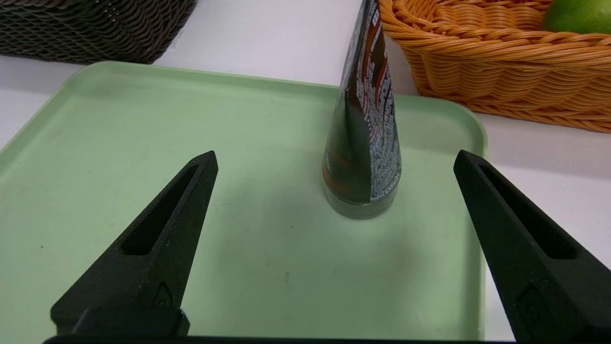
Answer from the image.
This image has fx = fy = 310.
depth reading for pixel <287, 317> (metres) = 0.181
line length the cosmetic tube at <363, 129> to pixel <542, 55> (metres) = 0.109
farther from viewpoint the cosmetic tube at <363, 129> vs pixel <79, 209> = pixel <79, 209>
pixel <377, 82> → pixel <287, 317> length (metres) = 0.139
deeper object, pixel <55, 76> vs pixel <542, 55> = pixel <55, 76>
